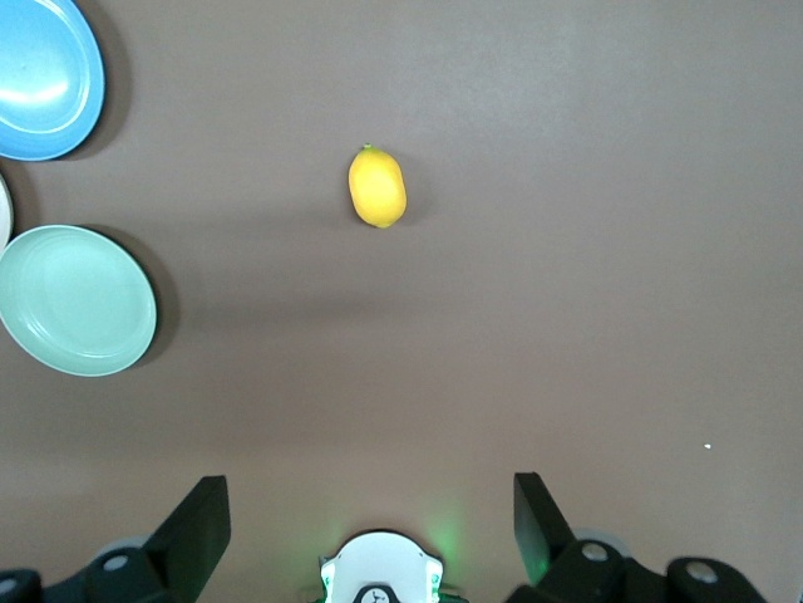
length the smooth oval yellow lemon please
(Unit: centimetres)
9.2

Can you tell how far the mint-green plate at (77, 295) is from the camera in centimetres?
61.0

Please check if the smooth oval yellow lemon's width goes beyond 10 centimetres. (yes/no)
No

